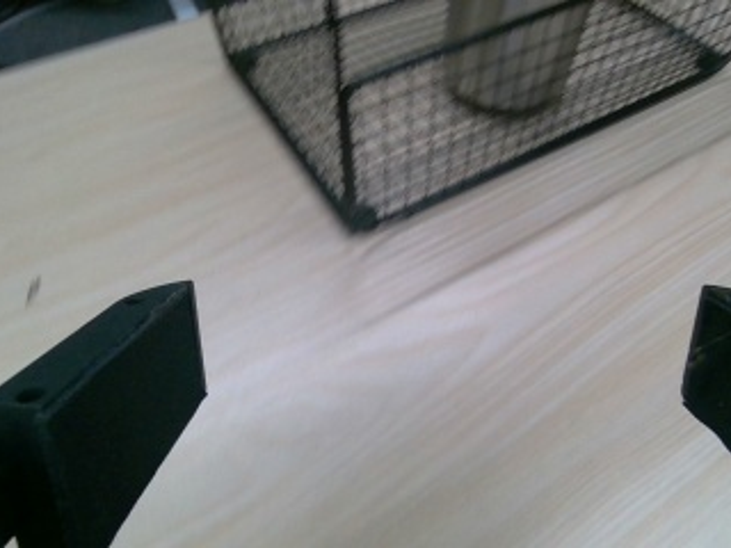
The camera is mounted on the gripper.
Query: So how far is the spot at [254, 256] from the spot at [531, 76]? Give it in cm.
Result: Close to 21 cm.
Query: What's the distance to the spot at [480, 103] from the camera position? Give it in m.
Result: About 0.34 m.
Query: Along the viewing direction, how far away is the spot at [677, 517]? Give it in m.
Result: Maybe 0.20 m.
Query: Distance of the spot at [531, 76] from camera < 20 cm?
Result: No.
